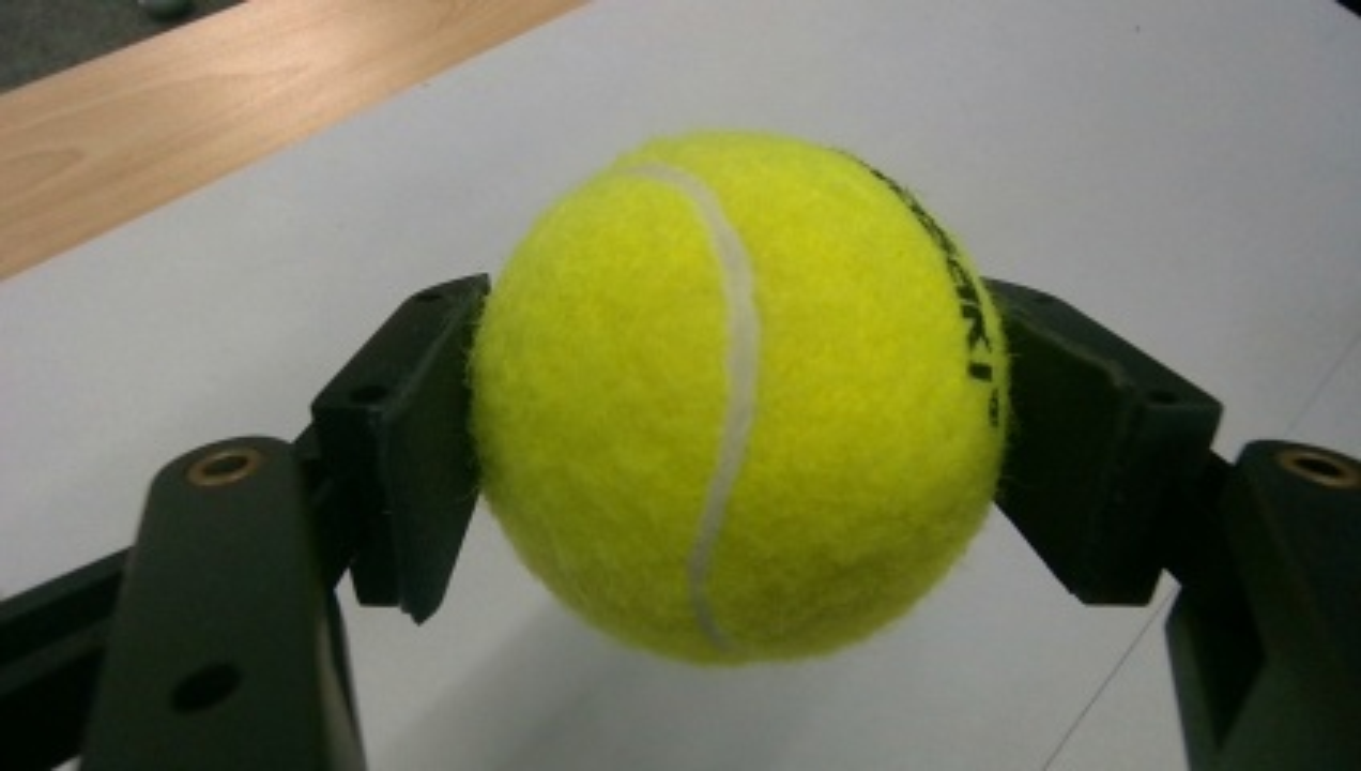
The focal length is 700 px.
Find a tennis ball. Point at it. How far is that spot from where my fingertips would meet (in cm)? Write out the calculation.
Where the fingertips would meet: pixel (710, 355), depth ~ 10.8 cm
Tennis ball: pixel (739, 358), depth ~ 7.5 cm
Ahead = object depth - fingertip depth = 7.5 - 10.8 = -3.3 cm
Right of the fingertips ~ 0.2 cm
Down from the fingertips ~ 0.2 cm
Total distance = sqrt(ahead**2 + right**2 + down**2) = sqrt((-3.3)**2 + 0.2**2 + 0.2**2) = 3.3 cm
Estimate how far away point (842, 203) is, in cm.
8.3
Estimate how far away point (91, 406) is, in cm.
19.6
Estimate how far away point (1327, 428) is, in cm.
24.3
